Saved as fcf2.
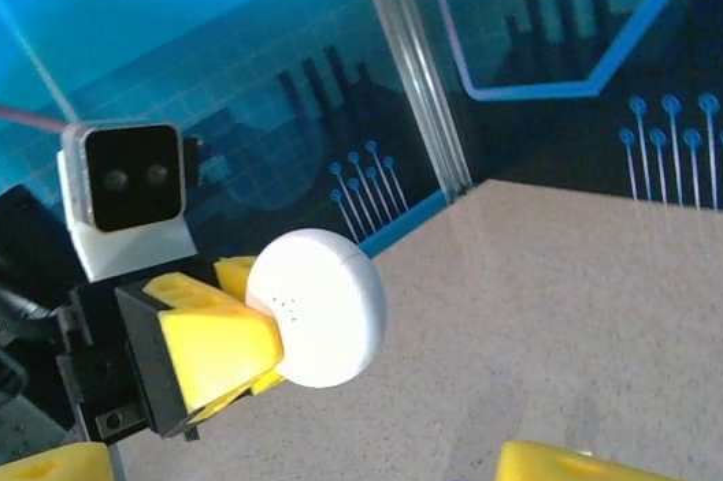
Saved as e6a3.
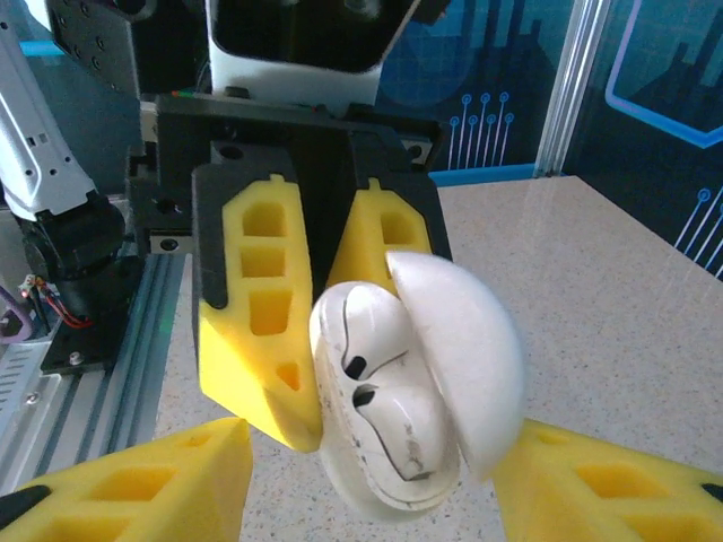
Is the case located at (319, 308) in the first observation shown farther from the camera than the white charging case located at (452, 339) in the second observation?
yep
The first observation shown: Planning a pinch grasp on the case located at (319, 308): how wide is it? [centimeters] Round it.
3 cm
